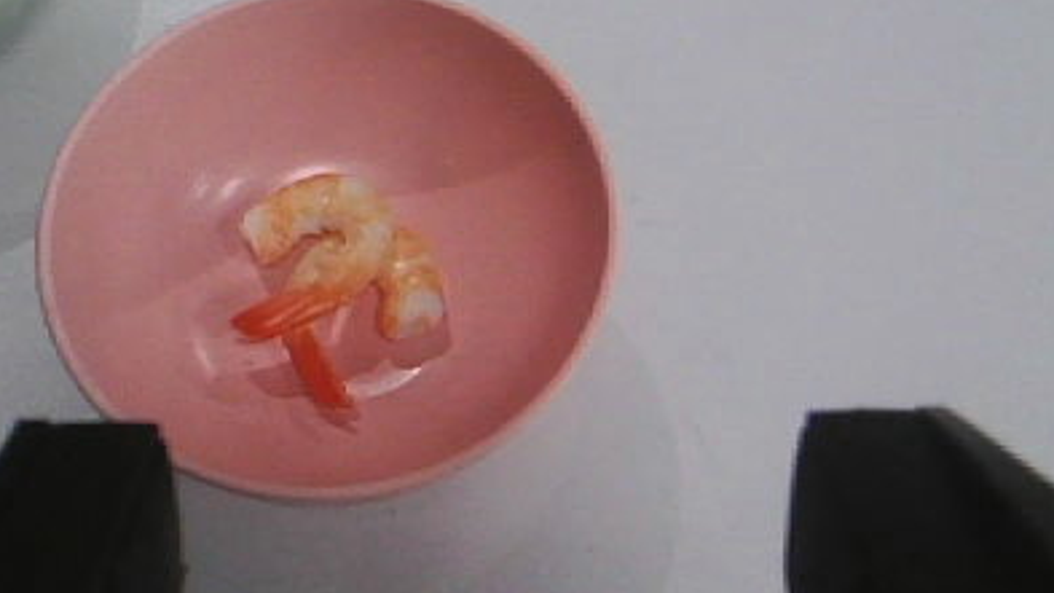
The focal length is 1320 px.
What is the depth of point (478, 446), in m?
0.28
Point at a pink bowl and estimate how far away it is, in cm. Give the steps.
Location: (395, 87)
Endpoints: (110, 82), (546, 394)
Apparent span = sqrt((546 - 110)^2 + (394 - 82)^2) = 536 px
True span ≈ 13.2 cm
Depth = focal length * true span / apparent span = 1320 * 13.2 / 536 = 32.5 cm
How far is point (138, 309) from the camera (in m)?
0.33
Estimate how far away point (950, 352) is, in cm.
35.7
